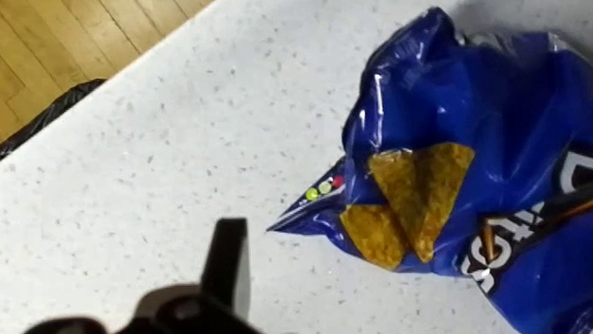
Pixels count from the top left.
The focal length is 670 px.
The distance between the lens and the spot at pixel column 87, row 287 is 34.5 centimeters.
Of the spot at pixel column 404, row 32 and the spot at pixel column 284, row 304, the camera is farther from the spot at pixel column 284, row 304.
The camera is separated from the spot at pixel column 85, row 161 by 32.0 centimeters.
